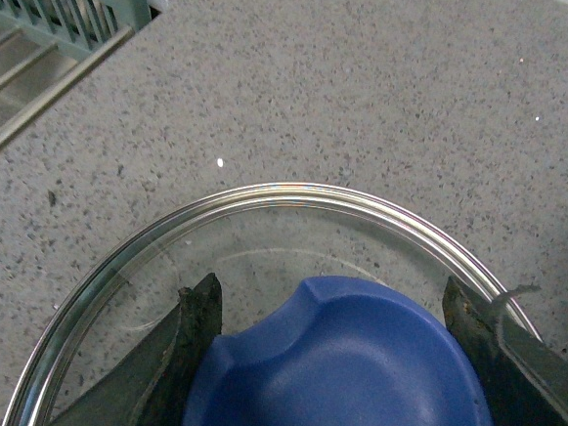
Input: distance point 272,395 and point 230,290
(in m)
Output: The distance is about 0.083 metres.
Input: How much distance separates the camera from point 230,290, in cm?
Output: 15.8 centimetres or so.
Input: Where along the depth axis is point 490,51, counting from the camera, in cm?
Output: Around 26.8 centimetres.
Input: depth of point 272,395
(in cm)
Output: Looks like 7.8 centimetres.
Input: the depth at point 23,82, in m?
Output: About 0.299 metres from the camera.
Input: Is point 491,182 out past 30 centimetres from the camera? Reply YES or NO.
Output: NO
